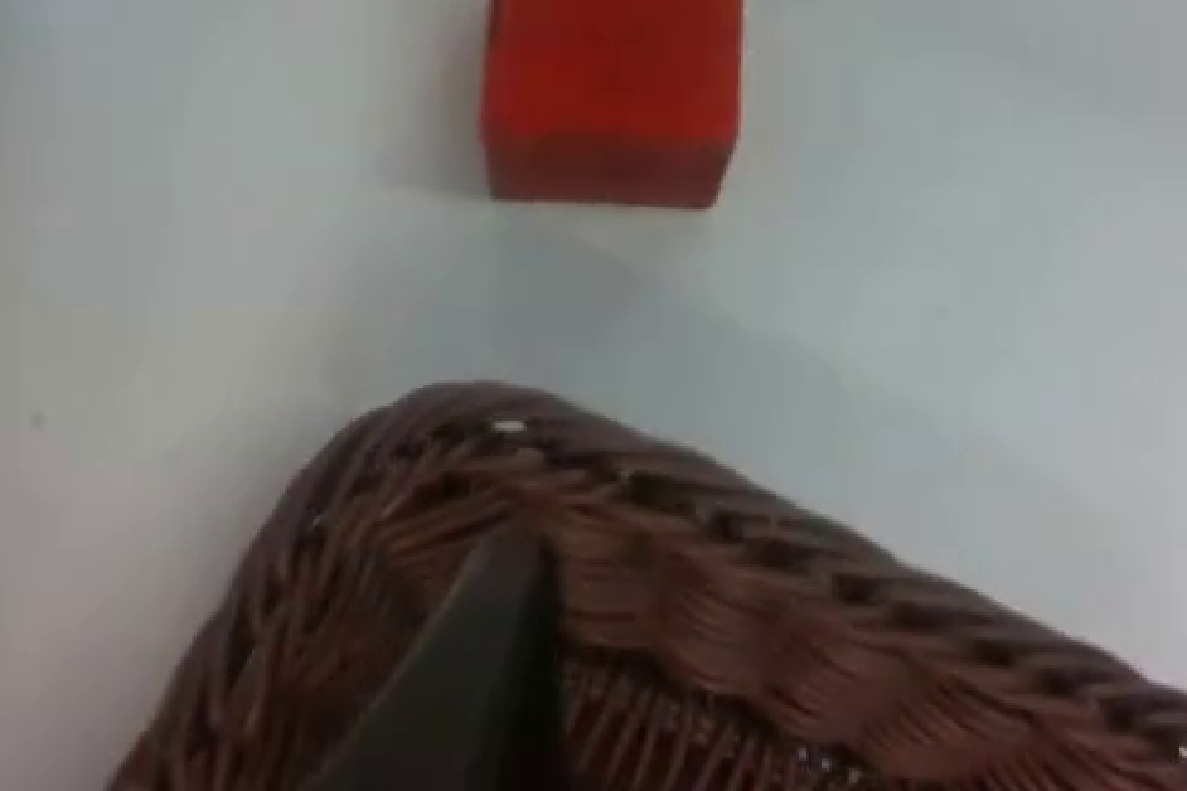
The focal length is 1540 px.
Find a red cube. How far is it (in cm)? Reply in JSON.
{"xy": [613, 21], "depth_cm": 29.0}
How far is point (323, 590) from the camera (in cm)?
24.6
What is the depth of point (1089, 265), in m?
0.329
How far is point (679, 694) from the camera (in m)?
0.288
